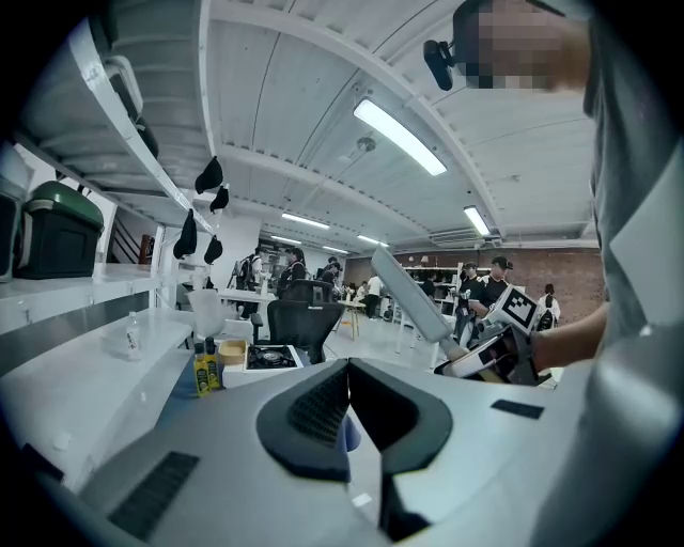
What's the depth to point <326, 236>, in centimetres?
463.1 centimetres
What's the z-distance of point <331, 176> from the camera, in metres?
2.552 metres
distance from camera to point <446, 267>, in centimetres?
392.7 centimetres
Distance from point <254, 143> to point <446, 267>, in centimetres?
487.9 centimetres
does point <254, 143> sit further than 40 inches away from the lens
Yes
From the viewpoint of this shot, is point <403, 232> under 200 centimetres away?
No
